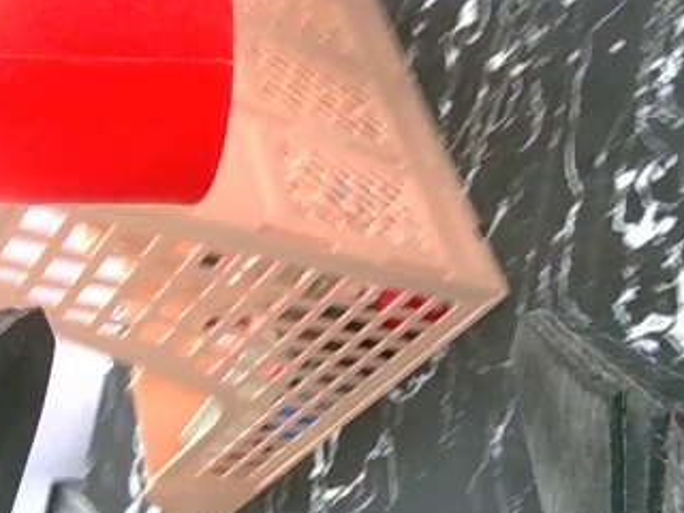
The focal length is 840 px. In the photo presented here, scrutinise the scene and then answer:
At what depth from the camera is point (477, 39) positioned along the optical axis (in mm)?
522

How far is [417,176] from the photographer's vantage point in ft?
1.586

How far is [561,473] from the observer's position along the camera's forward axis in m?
0.123

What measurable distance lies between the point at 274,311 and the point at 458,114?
0.188 meters

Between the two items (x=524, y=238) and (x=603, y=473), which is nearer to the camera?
(x=603, y=473)

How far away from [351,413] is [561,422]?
1.388 ft

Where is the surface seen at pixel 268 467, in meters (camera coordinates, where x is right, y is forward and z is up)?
(-0.050, 0.577, -0.143)

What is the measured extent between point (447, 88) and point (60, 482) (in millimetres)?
609

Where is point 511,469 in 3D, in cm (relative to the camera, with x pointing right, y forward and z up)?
(8.8, 44.1, -11.0)

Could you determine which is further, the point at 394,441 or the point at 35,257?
the point at 394,441

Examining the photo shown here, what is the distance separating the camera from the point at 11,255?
1.147 ft

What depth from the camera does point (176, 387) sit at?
59.8 centimetres

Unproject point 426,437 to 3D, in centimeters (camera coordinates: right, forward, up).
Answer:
(4.9, 49.3, -10.4)

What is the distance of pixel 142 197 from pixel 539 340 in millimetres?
119

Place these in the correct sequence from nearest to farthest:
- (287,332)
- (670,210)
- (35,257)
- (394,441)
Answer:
1. (35,257)
2. (670,210)
3. (287,332)
4. (394,441)

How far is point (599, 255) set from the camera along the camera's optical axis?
1.390ft

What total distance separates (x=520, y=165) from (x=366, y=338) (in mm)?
130

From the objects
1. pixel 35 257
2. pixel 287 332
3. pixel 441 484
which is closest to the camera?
pixel 35 257

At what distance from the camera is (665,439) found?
0.089m

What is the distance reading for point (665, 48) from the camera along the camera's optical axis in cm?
41.6

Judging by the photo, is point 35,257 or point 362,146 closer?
point 35,257

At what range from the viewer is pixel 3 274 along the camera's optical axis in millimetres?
350

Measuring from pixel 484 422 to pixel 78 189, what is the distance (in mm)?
312
